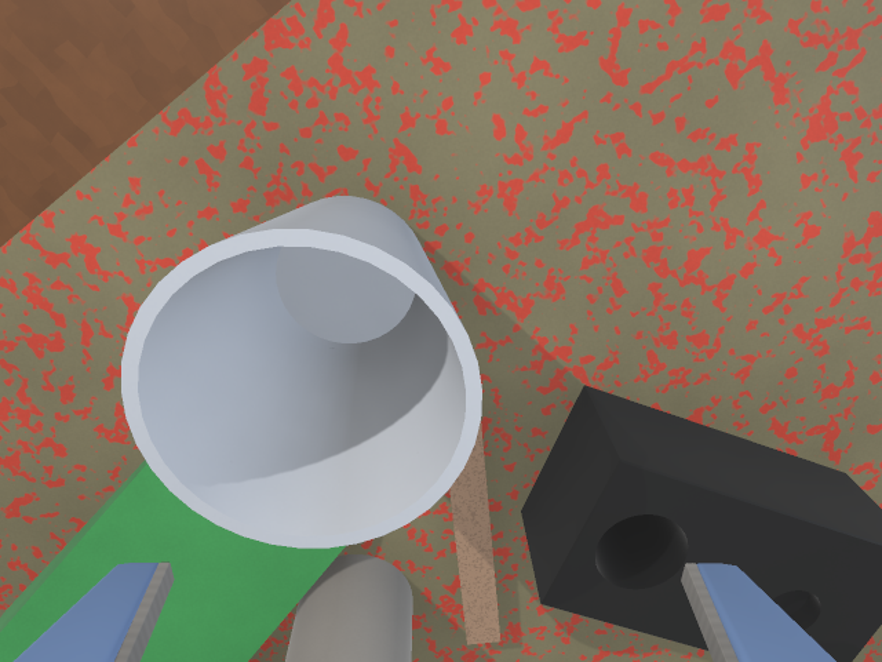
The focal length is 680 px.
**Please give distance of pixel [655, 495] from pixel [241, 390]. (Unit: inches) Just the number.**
4.3

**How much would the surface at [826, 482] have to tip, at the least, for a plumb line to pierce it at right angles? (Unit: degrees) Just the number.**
90

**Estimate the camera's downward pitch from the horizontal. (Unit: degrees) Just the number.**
68

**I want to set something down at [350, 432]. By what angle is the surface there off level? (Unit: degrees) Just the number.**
83

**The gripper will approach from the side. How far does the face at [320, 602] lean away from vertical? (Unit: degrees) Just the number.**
0

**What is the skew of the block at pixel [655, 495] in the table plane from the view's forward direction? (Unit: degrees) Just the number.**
66

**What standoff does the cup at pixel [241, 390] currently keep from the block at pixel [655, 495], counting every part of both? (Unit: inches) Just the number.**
2.1

